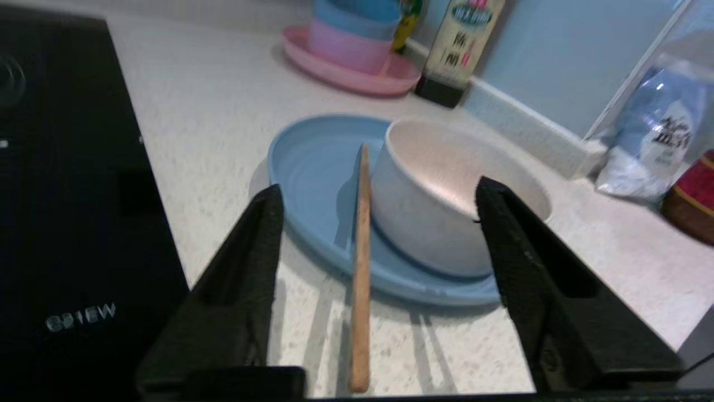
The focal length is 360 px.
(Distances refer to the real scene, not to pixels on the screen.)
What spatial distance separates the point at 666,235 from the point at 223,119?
466 millimetres

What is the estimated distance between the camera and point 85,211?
182 millimetres

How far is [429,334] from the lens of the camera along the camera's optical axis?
19.3 cm

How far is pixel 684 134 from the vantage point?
408 millimetres

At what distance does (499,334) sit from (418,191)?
0.314 feet

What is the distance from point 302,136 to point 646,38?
1.290 feet

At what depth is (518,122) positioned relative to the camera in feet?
1.597

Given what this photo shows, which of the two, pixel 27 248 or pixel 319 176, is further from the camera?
pixel 319 176

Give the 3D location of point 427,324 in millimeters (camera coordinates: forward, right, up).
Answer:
(198, 38, -64)

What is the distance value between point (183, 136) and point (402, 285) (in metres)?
0.195

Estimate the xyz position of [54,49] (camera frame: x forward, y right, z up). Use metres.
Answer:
(0.307, -0.256, 0.133)

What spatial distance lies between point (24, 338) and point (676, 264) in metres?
0.472

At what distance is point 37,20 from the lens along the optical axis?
34.0 centimetres

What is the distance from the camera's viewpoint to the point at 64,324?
0.137 m

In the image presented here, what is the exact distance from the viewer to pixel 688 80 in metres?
0.410

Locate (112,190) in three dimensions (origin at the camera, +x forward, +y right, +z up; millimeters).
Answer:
(198, -134, 9)

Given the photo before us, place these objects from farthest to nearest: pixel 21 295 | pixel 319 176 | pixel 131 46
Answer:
pixel 131 46 > pixel 319 176 > pixel 21 295

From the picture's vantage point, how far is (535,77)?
48.2cm

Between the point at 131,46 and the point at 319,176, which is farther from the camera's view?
the point at 131,46

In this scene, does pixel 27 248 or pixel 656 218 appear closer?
pixel 27 248

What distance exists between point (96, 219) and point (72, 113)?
11.2 cm

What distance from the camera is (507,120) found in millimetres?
498

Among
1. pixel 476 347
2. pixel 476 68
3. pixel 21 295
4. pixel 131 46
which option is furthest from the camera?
pixel 476 68
